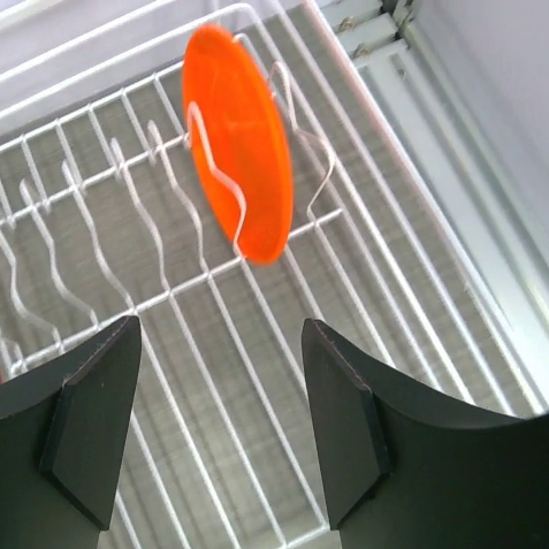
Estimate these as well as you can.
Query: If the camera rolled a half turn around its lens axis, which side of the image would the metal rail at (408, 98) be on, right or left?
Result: Left
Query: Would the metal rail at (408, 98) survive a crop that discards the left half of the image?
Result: Yes
